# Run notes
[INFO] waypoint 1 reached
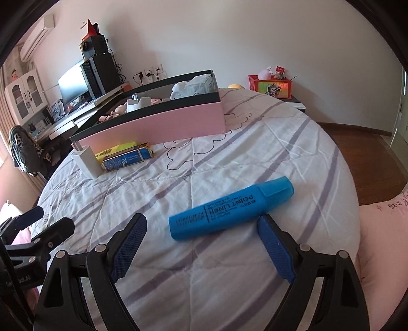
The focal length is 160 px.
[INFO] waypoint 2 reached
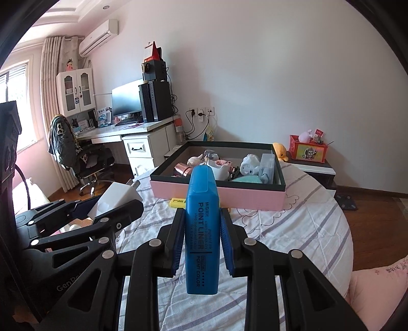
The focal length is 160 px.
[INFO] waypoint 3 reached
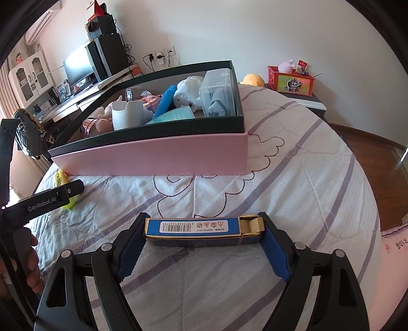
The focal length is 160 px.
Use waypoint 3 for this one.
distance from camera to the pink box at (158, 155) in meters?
About 0.134 m from the camera.
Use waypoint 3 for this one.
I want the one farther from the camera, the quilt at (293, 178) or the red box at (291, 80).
My answer is the red box.
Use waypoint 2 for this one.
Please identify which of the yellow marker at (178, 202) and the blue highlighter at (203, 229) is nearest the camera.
The blue highlighter is nearer.
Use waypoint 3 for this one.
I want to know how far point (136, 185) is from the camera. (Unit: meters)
Depth: 0.154 m.
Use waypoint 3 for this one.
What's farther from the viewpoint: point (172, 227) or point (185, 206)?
Point (185, 206), I'd say.
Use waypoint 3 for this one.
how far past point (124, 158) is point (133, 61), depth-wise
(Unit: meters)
About 0.903 m.
